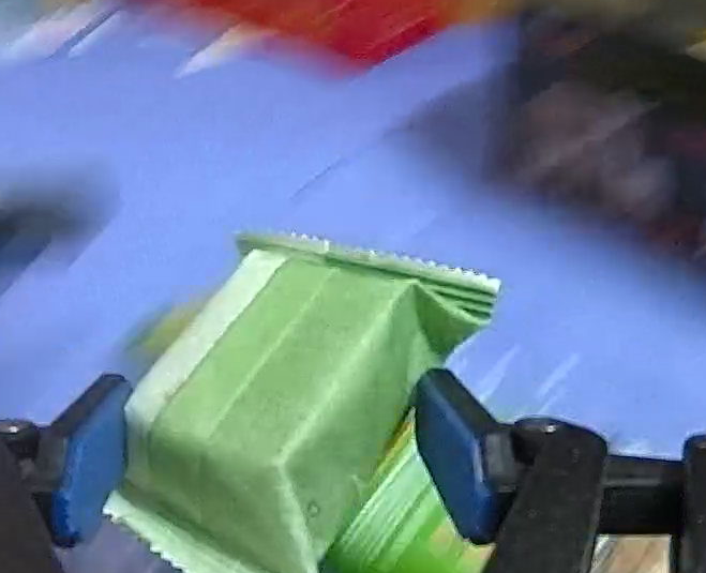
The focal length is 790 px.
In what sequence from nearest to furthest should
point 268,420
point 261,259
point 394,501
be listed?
point 268,420 → point 261,259 → point 394,501

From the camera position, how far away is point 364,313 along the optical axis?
147 mm

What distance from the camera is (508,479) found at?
0.095m

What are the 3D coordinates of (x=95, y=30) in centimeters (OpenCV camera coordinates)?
(-16.9, -16.8, 48.9)

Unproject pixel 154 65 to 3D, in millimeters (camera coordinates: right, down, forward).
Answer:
(-115, -128, 444)

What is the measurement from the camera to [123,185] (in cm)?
35.2

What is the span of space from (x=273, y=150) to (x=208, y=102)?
0.066 m

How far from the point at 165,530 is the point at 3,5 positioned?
0.549 meters

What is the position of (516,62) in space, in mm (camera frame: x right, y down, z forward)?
(66, -87, 302)

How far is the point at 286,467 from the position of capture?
13.2 centimetres

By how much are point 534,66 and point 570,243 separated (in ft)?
0.228

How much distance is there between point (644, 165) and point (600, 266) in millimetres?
41

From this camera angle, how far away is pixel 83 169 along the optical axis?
0.366 metres

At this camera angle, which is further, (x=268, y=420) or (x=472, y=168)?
(x=472, y=168)

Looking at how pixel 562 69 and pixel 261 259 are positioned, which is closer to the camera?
pixel 261 259

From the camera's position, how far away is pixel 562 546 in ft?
0.240

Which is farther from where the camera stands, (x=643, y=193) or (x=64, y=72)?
(x=64, y=72)

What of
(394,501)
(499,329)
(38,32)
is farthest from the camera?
(38,32)

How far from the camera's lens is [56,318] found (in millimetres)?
287

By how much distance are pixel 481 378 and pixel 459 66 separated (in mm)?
224

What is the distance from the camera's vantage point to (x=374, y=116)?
1.239 ft

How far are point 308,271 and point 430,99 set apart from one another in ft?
0.823

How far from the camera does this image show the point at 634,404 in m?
0.234
